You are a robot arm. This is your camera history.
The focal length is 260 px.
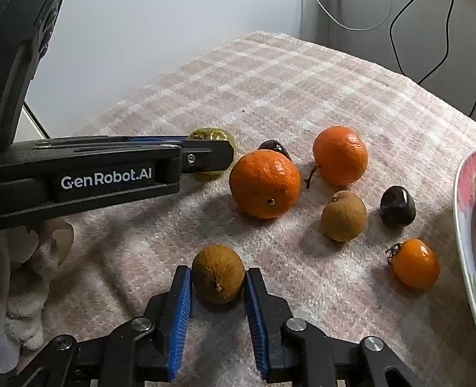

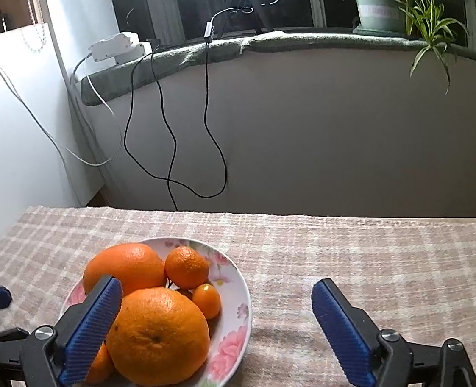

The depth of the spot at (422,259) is 22.3 cm.
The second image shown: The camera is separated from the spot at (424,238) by 24.4 cm.
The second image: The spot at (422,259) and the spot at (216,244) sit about 23.2 cm from each other.
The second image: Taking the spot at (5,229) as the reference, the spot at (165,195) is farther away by 30.1 cm.
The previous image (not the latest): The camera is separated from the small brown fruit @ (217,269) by 11.1 cm.
